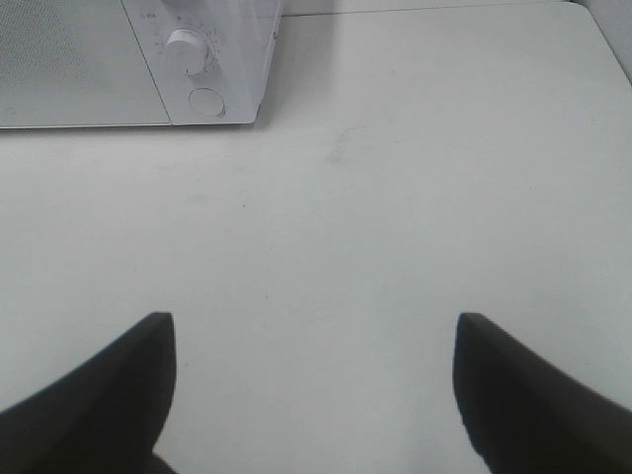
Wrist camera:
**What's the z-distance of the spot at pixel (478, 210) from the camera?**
Somewhere near 17.6 in.

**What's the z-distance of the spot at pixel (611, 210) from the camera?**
Somewhere near 17.2 in.

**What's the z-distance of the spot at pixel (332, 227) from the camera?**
Somewhere near 17.6 in.

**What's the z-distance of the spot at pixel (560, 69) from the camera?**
Somewhere near 22.3 in.

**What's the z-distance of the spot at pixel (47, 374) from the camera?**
Somewhere near 15.0 in.

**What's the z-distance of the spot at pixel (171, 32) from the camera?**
Somewhere near 17.5 in.

